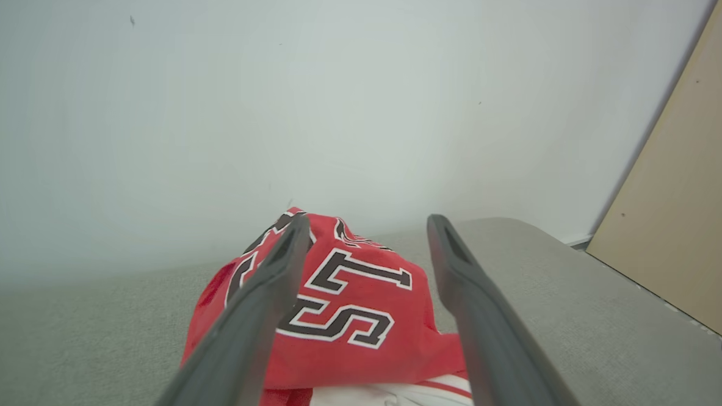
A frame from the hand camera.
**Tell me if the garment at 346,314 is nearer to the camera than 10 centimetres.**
no

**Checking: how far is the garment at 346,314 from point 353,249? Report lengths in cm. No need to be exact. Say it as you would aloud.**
four centimetres

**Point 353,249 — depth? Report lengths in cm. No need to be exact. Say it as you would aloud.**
eighteen centimetres

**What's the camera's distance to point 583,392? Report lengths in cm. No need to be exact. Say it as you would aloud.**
twenty-five centimetres

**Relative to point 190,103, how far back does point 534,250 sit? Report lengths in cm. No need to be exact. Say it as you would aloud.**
thirteen centimetres

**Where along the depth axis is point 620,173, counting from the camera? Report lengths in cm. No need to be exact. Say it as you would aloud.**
one hundred four centimetres

